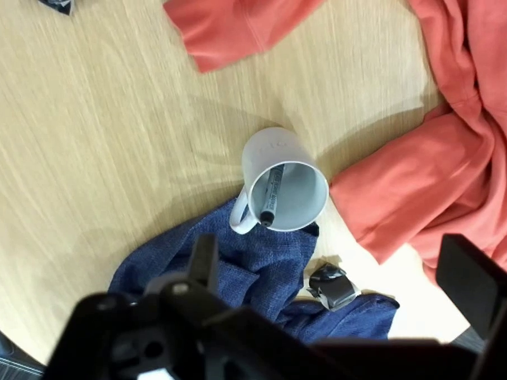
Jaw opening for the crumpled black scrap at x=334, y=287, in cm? Around 5.9 centimeters.
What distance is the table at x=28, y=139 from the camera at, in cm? Around 50.8 centimeters.
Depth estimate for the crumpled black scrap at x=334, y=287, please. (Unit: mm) Around 619 millimeters.
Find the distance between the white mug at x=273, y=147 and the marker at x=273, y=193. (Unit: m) Around 0.052 meters.
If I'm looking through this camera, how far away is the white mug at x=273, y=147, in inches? Around 18.1 inches.
